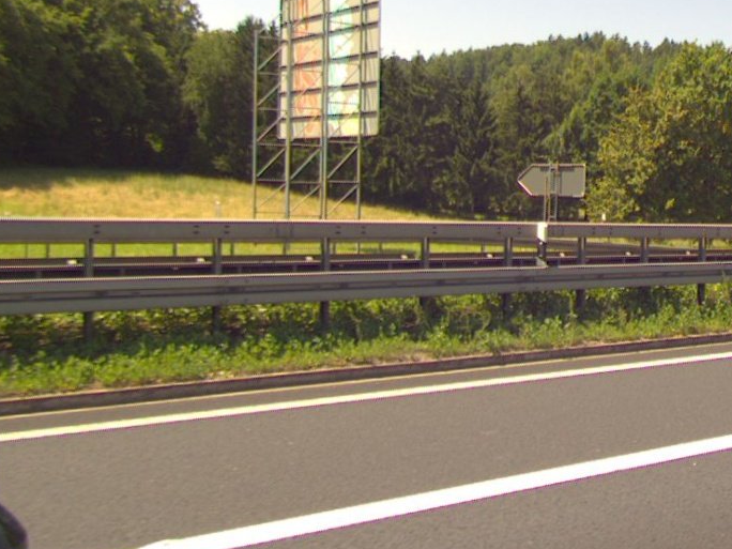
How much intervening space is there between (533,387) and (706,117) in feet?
136

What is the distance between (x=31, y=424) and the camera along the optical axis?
8.94 meters

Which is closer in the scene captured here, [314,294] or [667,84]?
[314,294]

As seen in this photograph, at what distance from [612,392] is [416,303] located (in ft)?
12.1

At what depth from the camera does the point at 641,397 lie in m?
9.39

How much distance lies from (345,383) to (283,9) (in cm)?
2288

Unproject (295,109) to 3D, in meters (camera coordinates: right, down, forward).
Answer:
(-1.98, -4.68, 31.85)

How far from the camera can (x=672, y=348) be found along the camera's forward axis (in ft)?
43.3

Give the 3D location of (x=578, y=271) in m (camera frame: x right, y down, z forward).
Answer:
(2.85, -0.03, 14.01)

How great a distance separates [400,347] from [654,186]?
38.9 meters

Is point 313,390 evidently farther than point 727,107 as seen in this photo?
No

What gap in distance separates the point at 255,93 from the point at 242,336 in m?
20.5

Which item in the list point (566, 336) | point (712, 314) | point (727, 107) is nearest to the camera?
point (566, 336)

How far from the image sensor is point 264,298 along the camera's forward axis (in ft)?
38.3

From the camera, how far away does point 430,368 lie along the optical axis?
12.0 meters

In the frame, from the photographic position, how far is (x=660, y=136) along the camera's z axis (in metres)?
48.0

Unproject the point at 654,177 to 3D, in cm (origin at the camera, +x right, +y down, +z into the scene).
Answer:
(1341, -437, 4810)

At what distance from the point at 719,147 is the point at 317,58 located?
2616 centimetres

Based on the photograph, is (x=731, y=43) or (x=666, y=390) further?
(x=731, y=43)

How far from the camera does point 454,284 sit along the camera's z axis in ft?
42.5

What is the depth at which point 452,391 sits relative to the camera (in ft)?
33.2

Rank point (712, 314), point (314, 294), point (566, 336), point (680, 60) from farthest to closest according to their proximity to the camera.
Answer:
point (680, 60)
point (712, 314)
point (566, 336)
point (314, 294)

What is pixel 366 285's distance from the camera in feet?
40.5
